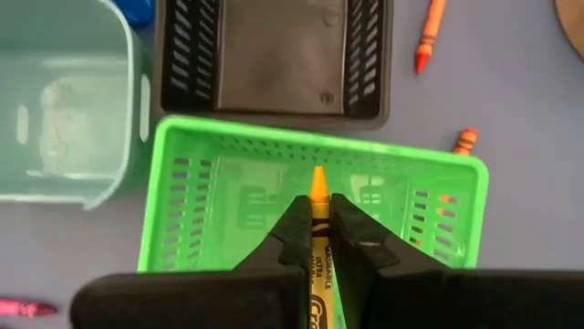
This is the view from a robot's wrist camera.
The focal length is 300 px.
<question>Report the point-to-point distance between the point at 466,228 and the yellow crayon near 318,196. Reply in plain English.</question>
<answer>The distance of the point at 466,228 from the yellow crayon near 318,196 is about 79 millimetres.</answer>
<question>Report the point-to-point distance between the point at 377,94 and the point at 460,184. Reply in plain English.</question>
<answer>The distance of the point at 377,94 from the point at 460,184 is about 59 millimetres.</answer>
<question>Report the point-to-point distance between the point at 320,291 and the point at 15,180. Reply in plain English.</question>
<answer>The distance of the point at 320,291 from the point at 15,180 is about 226 millimetres.</answer>
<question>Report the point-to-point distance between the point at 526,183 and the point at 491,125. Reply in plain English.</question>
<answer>The distance of the point at 526,183 from the point at 491,125 is about 43 millimetres.</answer>
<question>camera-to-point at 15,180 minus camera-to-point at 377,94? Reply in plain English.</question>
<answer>From the camera, the point at 15,180 is more distant than the point at 377,94 by 59 millimetres.</answer>
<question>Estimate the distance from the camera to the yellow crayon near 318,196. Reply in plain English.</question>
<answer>The yellow crayon near 318,196 is at a depth of 102 millimetres.</answer>
